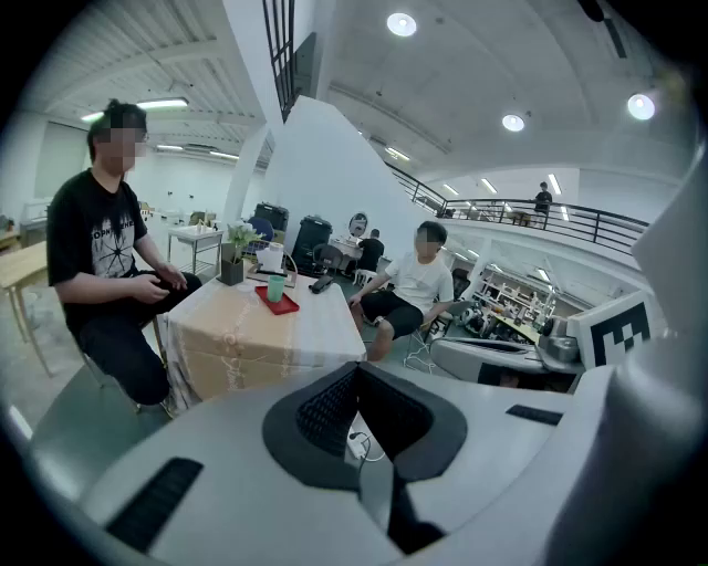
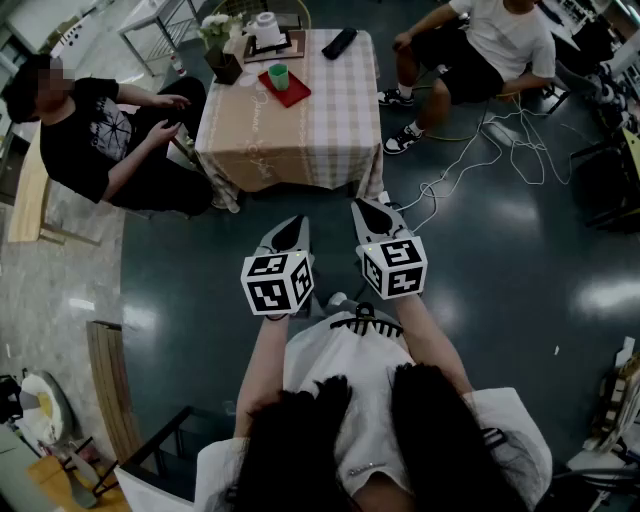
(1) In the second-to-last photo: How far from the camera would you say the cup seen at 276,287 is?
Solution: Looks like 0.58 m.
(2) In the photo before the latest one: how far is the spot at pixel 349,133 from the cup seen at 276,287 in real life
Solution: 3.94 m or so.
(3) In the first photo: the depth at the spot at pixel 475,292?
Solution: Approximately 4.15 m.
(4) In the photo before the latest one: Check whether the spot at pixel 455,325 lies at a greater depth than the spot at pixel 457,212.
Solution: Nope
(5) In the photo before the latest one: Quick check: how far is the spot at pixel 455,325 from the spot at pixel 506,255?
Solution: Around 2.75 m.
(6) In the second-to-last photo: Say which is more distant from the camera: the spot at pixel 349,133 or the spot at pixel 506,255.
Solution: The spot at pixel 506,255 sits farther back.
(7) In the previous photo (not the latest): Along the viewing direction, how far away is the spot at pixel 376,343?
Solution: Approximately 1.07 m.
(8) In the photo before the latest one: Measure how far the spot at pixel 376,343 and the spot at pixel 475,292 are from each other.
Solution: Best guess: 4.49 m.
